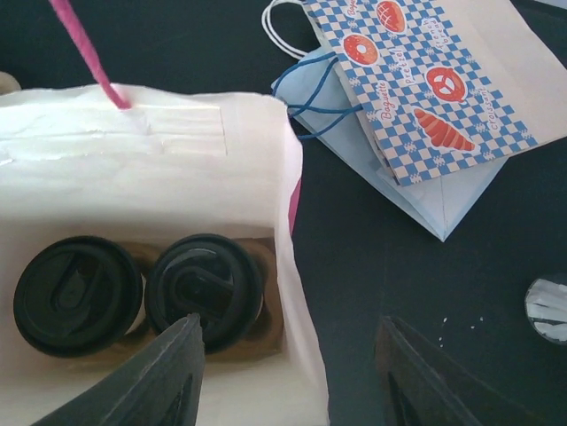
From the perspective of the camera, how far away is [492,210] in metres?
0.405

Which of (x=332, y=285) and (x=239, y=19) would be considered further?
(x=239, y=19)

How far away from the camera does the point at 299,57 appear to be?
0.442 metres

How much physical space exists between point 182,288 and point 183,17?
378 mm

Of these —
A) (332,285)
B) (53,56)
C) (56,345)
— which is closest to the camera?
(56,345)

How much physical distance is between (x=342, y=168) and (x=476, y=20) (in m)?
0.272

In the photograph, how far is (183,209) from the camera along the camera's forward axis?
254mm

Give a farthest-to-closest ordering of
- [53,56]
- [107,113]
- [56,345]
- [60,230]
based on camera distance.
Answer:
[53,56], [60,230], [56,345], [107,113]

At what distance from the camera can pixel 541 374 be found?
362 millimetres

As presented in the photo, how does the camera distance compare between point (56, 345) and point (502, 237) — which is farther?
point (502, 237)

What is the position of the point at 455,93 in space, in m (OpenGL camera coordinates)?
(0.206, 0.141, -0.402)

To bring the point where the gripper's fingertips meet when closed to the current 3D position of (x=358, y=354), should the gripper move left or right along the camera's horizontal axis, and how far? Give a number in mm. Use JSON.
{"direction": "right", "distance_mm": 79}

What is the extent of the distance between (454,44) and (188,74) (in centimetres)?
33.6

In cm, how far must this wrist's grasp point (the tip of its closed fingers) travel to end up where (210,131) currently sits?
10.5

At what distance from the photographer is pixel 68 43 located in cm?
43.9

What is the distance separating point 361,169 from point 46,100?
32.5cm

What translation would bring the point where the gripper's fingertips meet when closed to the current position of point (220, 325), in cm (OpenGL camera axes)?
(-4.4, -4.4, -14.6)

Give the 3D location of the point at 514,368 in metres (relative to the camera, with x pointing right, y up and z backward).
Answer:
(0.248, -0.163, -0.362)

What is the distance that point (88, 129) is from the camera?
159 mm

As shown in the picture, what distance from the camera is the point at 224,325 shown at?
0.793 feet

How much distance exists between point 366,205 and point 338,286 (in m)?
0.098

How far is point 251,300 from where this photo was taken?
0.249m

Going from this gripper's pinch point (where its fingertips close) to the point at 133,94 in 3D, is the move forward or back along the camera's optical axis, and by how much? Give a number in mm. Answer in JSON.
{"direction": "forward", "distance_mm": 44}

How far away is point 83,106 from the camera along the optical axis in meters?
0.146

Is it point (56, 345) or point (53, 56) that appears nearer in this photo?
point (56, 345)

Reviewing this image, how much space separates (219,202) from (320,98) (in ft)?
0.741

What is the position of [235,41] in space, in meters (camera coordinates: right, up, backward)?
(-0.058, 0.225, -0.449)
